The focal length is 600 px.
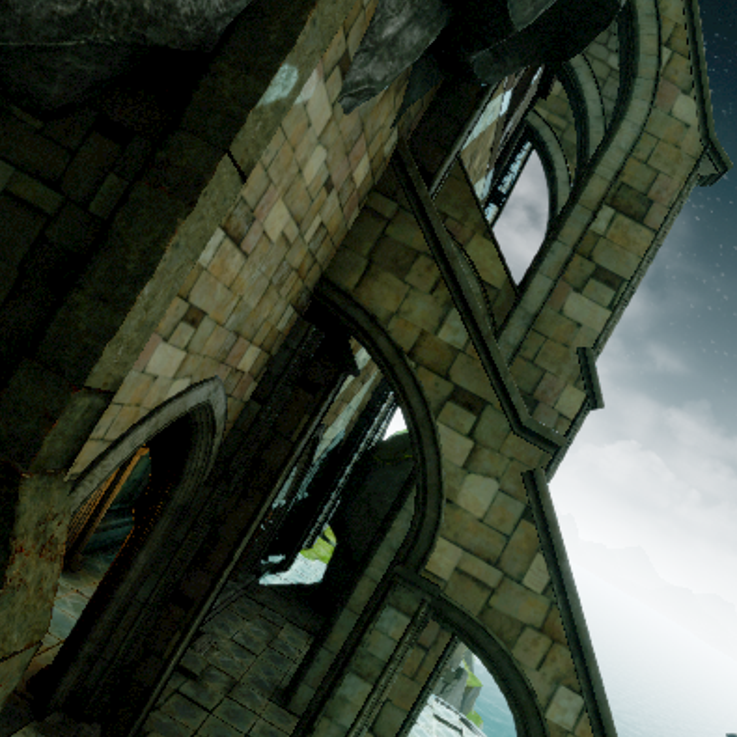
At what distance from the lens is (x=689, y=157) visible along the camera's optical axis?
13585 mm

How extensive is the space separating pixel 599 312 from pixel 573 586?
698 centimetres

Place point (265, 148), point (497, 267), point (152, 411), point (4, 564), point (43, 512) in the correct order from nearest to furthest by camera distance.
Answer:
point (4, 564) → point (43, 512) → point (265, 148) → point (152, 411) → point (497, 267)

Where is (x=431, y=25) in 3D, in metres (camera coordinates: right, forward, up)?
(0.77, 7.16, 3.92)

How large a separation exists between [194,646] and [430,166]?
35.5ft

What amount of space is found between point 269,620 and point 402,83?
14.2 meters

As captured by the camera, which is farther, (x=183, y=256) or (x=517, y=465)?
(x=517, y=465)

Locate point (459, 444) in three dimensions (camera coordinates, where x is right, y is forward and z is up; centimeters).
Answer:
(144, 902, -120)

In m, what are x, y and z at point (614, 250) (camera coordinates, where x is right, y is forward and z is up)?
(5.69, 13.45, 2.66)

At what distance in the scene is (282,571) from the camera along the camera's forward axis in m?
21.4

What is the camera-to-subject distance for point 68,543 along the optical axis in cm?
1377

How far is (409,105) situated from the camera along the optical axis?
913cm

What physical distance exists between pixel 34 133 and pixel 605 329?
36.5 ft

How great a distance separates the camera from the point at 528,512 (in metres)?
8.77

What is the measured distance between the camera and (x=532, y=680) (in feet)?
27.6

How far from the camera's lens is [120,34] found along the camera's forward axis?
539cm

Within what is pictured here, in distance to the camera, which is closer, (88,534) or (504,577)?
(504,577)

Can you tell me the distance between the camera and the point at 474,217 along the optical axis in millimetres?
13928

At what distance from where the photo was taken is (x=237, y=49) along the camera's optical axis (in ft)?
18.9

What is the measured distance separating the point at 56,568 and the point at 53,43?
4558mm

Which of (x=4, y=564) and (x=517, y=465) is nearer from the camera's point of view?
(x=4, y=564)

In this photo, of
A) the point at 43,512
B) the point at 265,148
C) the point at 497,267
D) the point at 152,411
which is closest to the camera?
the point at 43,512

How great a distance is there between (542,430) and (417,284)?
9.76ft
